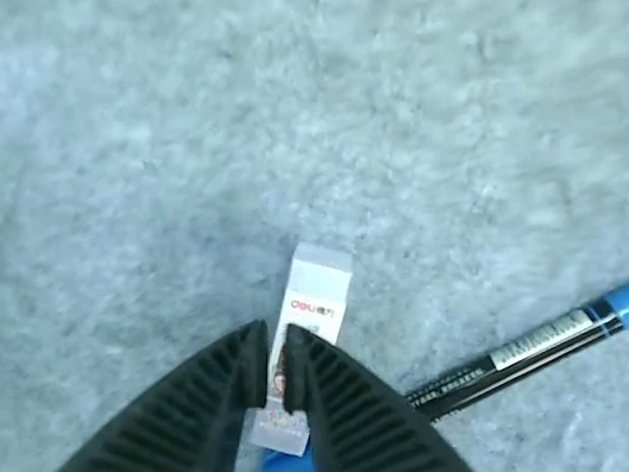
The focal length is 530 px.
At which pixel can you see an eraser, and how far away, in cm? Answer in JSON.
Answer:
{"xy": [318, 285], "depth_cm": 13.9}

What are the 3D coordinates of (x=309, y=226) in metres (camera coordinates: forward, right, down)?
(0.148, -0.001, -0.003)

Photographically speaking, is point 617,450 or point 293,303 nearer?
point 293,303

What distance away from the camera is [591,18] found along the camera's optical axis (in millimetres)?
129

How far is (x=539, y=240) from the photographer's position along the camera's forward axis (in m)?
0.147

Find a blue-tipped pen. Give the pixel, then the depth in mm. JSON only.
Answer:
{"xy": [541, 339], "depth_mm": 151}

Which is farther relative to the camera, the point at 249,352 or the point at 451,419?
the point at 451,419

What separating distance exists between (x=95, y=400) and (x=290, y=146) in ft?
0.333

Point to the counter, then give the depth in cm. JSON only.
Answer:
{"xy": [89, 131], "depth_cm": 14.0}

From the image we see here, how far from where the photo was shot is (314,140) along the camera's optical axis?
0.458 feet

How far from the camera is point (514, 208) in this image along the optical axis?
0.475 feet

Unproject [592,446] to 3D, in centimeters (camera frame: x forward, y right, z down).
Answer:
(16.9, 8.7, 6.6)

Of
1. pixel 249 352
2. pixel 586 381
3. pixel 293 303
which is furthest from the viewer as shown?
pixel 586 381

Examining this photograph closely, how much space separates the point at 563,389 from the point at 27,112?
17.0 centimetres

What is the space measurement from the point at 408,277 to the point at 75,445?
0.121m

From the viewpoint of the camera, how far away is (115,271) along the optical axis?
6.02 inches

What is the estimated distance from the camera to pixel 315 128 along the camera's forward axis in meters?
0.139

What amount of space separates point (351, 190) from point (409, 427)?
0.225ft

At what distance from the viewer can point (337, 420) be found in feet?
0.318

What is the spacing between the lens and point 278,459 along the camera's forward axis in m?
0.166
